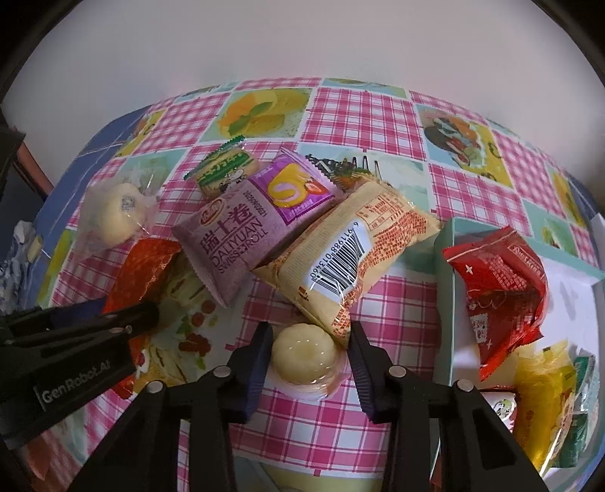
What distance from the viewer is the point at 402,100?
22.5 cm

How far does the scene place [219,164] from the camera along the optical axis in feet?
0.539

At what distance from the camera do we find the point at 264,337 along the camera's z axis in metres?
0.096

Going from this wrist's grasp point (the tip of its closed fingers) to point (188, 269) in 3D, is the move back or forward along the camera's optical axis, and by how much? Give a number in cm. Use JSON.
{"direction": "forward", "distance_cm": 1.9}

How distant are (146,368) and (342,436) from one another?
13.1 cm

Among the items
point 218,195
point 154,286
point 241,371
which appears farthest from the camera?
point 218,195

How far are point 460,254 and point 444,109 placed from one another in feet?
0.844

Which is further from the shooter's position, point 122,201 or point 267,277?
point 122,201

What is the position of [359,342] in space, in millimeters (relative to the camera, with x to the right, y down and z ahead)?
(22, 31, 92)

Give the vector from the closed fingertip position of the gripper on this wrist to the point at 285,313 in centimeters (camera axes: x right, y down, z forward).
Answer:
(-1.3, -1.0, 0.3)

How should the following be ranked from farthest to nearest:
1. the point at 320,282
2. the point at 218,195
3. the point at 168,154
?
the point at 168,154 → the point at 218,195 → the point at 320,282

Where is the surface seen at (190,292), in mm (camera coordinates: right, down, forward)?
(-77, 17, 141)

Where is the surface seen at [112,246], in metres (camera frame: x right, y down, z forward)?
(-0.166, -0.018, 0.147)

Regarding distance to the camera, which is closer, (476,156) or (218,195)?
(218,195)

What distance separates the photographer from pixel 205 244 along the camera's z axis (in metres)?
0.119

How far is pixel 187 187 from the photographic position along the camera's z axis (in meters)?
0.185

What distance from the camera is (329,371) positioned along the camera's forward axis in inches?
3.68

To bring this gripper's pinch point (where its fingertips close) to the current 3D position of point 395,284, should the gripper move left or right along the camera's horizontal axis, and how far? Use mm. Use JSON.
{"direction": "right", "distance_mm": 54}

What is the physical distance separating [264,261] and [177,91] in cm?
43.3

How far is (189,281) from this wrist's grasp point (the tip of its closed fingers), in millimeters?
86

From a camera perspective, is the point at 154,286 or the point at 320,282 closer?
the point at 320,282

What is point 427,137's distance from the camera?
0.645ft

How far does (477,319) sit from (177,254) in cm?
20.2

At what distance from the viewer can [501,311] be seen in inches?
3.62

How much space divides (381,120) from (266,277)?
0.698 ft

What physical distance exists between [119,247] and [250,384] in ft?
0.613

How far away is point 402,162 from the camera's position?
182 millimetres
